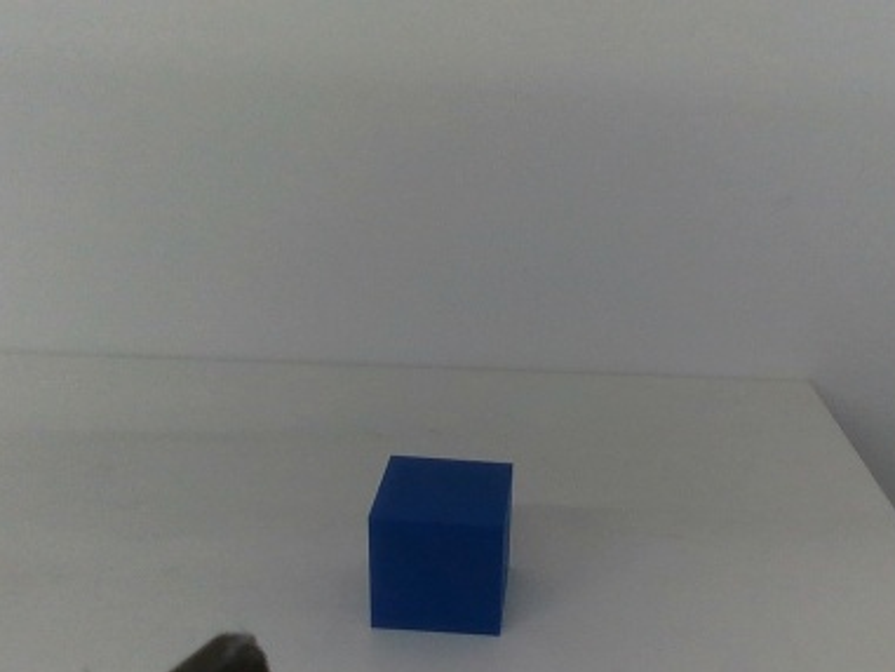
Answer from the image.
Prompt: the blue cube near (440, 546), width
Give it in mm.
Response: 52

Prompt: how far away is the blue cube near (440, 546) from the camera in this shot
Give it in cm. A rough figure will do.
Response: 40

